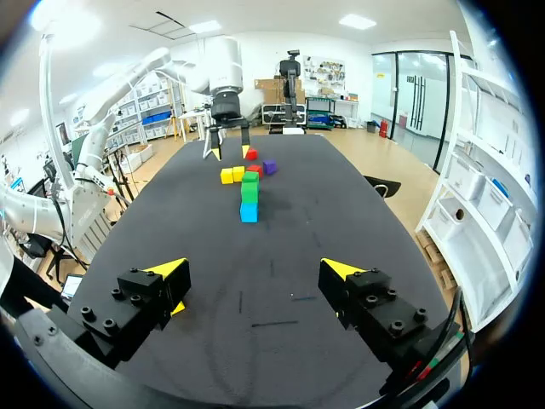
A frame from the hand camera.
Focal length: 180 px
Question: Seen from the camera, which is farther off, point column 404, row 150 or point column 180, row 167?
Answer: point column 404, row 150

Question: How far does point column 283, row 123 lie from the point of view of this shot?
Answer: about 3.62 metres

Question: Does point column 303, row 53 appear deeper in the image than point column 302, row 135?
Answer: yes

Question: Tell me the distance from the camera to point column 113, row 128.
Answer: about 2.32 metres

Question: If I'm looking through this camera, how far away is point column 394, row 287?
Answer: about 0.20 metres

Question: Point column 394, row 287 is how far from point column 180, row 167?
Answer: about 0.68 metres

